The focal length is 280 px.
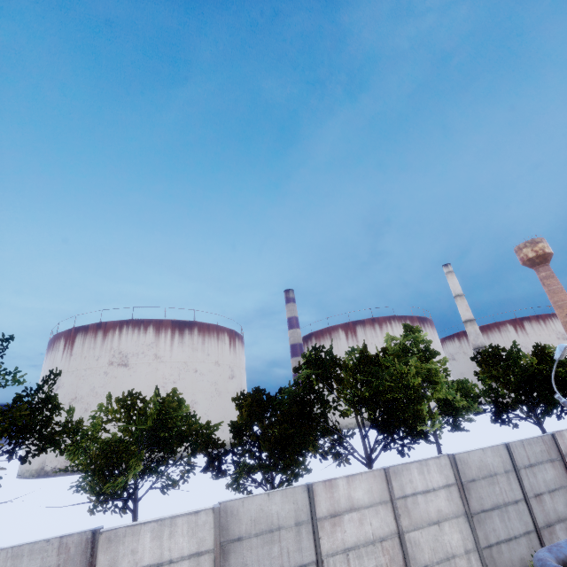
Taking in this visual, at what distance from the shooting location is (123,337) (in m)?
66.2

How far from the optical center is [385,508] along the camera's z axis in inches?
368

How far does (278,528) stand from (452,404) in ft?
47.9

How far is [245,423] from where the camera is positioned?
509 inches

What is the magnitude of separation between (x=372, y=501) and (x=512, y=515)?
5.81m

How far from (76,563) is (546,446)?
17061 mm

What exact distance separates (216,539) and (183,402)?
843cm

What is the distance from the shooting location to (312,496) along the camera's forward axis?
8.83 meters

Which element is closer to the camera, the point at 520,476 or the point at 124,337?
the point at 520,476

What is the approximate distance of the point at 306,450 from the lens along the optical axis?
43.7 feet

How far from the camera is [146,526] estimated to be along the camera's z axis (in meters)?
7.27

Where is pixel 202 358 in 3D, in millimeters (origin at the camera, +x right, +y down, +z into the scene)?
(-20605, 19029, 72062)

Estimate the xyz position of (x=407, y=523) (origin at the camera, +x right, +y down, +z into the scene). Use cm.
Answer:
(411, 791, 936)

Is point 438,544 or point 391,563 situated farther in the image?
point 438,544

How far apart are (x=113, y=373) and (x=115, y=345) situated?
638 cm

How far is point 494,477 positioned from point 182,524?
11.3m

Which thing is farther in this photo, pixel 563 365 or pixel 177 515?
pixel 563 365

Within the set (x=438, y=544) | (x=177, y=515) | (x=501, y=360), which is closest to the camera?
(x=177, y=515)

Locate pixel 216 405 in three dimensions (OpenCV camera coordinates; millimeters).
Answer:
(-16560, 30159, 70188)

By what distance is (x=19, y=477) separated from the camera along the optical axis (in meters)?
61.1

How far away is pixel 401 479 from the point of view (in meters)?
9.91

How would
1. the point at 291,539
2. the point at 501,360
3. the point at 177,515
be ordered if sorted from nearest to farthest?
1. the point at 177,515
2. the point at 291,539
3. the point at 501,360

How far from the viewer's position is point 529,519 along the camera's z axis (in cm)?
1060
